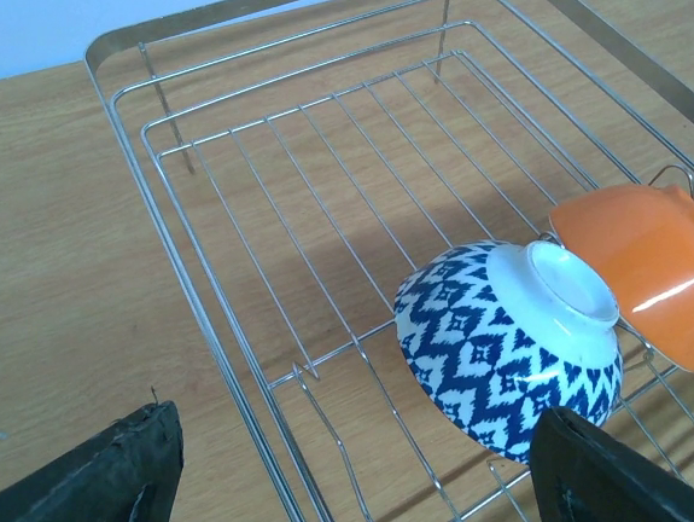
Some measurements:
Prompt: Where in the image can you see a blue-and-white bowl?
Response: x=501, y=341

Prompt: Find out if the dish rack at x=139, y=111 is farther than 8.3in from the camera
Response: Yes

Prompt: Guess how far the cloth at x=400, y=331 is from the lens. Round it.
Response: Can't see any cloth

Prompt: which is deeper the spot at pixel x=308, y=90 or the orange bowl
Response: The spot at pixel x=308, y=90

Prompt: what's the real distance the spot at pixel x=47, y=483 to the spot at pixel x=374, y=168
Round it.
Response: 14in

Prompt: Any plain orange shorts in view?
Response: No

